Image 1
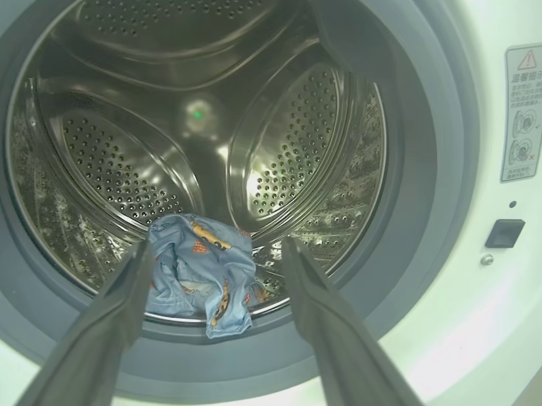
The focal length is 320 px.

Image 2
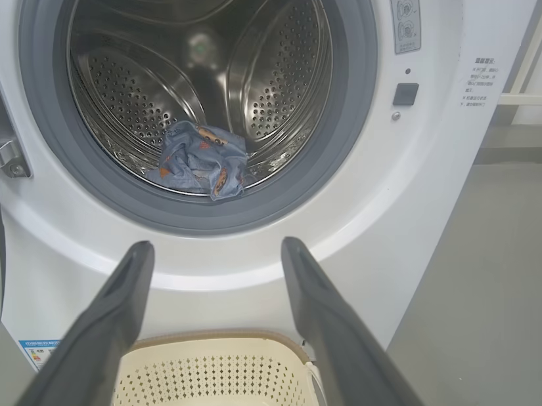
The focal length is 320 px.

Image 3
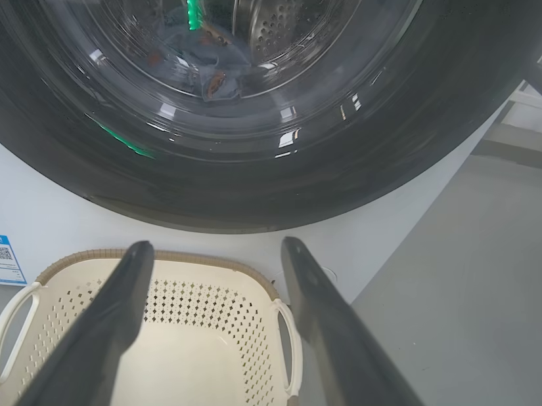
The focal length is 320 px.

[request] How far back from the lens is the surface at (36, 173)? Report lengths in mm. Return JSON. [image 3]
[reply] {"value_mm": 290}
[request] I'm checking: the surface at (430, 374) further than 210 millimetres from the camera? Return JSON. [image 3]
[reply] {"value": true}
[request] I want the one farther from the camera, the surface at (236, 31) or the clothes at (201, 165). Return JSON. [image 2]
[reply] {"value": "surface at (236, 31)"}
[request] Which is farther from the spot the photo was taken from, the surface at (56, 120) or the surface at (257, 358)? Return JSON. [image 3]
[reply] {"value": "surface at (257, 358)"}
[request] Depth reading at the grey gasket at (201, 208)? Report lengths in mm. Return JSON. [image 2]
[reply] {"value_mm": 380}
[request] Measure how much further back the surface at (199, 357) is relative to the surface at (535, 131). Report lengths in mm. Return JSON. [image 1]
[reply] {"value_mm": 74}
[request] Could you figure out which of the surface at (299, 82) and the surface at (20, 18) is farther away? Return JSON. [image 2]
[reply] {"value": "surface at (299, 82)"}
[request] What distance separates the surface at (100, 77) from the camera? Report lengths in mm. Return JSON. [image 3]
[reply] {"value_mm": 257}
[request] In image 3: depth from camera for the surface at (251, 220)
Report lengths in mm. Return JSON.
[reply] {"value_mm": 317}
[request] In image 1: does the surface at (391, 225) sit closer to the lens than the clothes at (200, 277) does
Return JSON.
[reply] {"value": true}
